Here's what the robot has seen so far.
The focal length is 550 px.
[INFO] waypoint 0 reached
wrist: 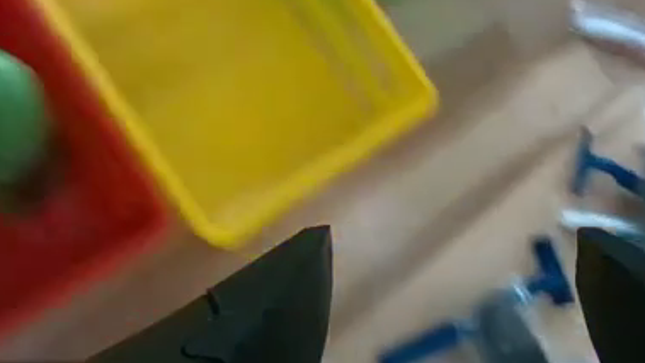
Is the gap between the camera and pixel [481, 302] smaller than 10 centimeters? no
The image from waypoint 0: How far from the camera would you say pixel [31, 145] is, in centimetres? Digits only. 18.9
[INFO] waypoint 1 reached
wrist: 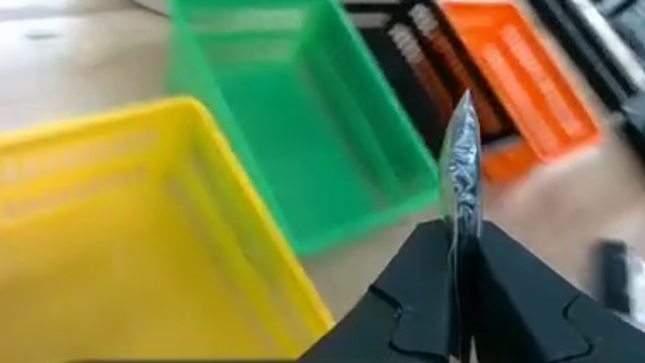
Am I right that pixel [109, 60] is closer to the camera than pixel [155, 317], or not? no
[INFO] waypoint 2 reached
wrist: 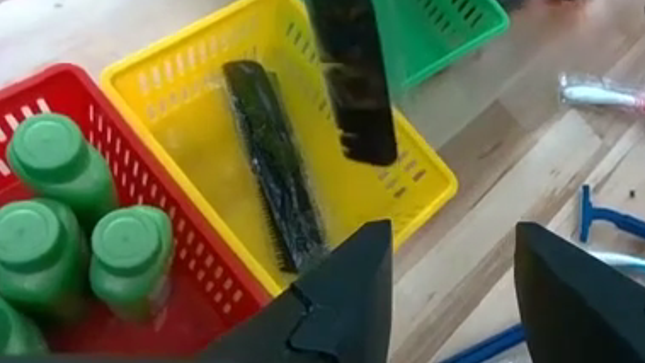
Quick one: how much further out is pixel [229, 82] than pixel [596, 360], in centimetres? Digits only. 26.0
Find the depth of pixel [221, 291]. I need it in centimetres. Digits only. 28.2
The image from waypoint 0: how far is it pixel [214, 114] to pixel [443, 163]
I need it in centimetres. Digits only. 12.0
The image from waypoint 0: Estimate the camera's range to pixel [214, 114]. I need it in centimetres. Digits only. 26.5
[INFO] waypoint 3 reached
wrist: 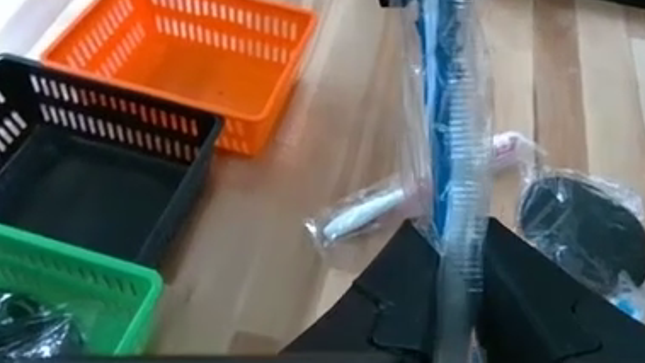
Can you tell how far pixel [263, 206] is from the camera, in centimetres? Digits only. 38.8
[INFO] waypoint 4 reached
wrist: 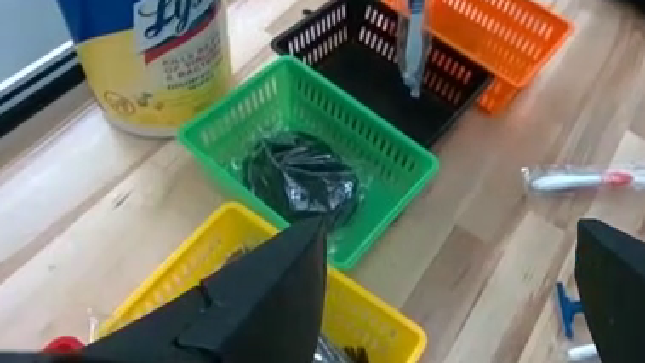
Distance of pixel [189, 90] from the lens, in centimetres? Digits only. 42.1
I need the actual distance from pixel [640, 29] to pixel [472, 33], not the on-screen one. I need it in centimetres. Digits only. 22.7
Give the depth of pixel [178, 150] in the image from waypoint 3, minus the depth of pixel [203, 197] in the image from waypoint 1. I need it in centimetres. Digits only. 11.9
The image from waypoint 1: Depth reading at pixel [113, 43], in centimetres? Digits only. 33.1
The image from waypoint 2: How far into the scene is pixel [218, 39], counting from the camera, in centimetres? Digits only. 31.0
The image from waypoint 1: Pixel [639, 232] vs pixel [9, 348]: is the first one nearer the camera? no
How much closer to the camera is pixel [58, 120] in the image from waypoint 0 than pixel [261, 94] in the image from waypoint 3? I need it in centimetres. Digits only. 22.7
